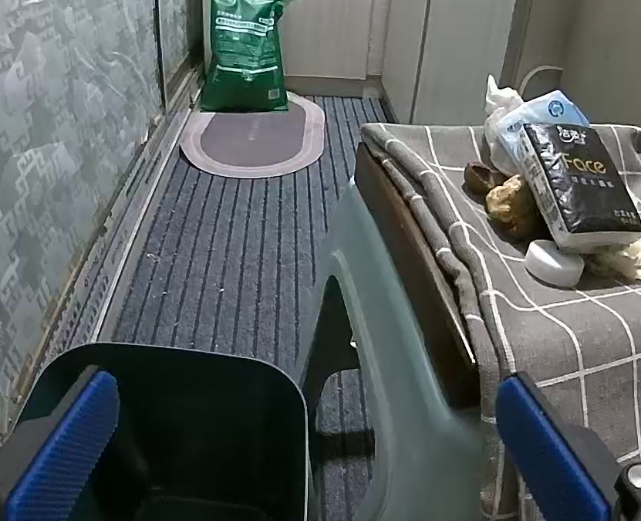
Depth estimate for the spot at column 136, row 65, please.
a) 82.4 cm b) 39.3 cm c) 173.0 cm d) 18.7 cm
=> a
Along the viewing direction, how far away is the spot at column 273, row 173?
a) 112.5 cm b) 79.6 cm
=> a
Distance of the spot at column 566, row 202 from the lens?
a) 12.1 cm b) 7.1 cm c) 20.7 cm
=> c
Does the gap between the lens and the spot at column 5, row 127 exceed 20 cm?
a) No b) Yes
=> b
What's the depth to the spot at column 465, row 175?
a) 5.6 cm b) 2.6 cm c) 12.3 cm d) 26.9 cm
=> d
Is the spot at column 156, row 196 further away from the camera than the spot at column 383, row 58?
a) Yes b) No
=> b
